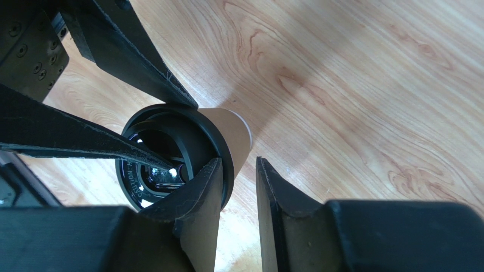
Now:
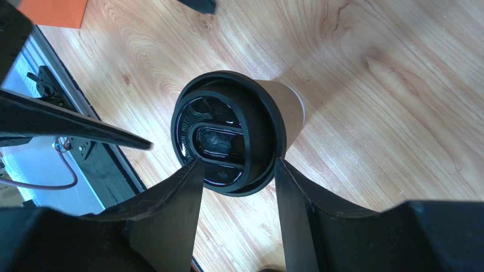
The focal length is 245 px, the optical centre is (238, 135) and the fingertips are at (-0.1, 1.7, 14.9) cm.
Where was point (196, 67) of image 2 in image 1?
[129, 98]
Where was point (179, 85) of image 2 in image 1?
[113, 118]
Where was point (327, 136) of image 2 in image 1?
[258, 150]
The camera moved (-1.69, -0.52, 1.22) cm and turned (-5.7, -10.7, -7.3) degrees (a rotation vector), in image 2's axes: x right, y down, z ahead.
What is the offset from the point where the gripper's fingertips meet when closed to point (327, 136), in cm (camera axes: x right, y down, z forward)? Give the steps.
In image 1: (258, 150)
Lens distortion: small
With the camera's turn undone = (258, 150) rotated by (5.7, 10.7, 7.3) degrees = (305, 131)
Parallax in x = 305 - 327 = -22 px
Pixels from centre = 305 - 238 = 67 px
Depth = (focal length · move right - pixels from centre · move ahead) / parallax = (245 · (-1.69) - 67 · 1.22) / (-22) = (-414.05 - 81.74) / (-22) = -495.79 / (-22) = 22.5 cm
Right of the camera = (x - centre x) · depth / focal length = (327 - 238) · 22.5 / 245 = 8.2 cm
Down from the camera = (y - centre y) · depth / focal length = (136 - 135) · 22.5 / 245 = 0.1 cm
From the fingertips = (right, down, depth) - fingertips = (8.2, 0.1, 22.5) - (-0.1, 1.7, 14.9) = (8.3, -1.6, 7.6) cm
Between the fingers? no
